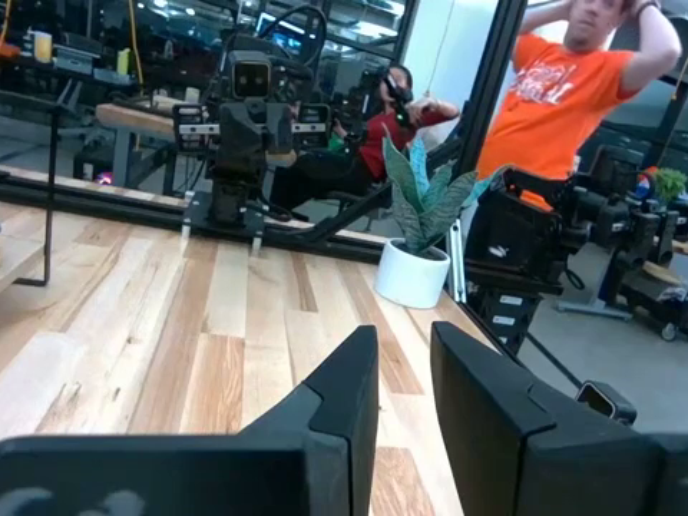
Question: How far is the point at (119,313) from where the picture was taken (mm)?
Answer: 463 millimetres

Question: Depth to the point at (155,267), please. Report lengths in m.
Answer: 0.582 metres

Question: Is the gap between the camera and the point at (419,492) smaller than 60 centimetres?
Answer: yes

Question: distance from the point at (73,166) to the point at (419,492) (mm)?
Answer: 2889 millimetres

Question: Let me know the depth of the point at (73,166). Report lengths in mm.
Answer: 2653 millimetres

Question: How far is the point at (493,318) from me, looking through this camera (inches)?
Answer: 36.4 inches

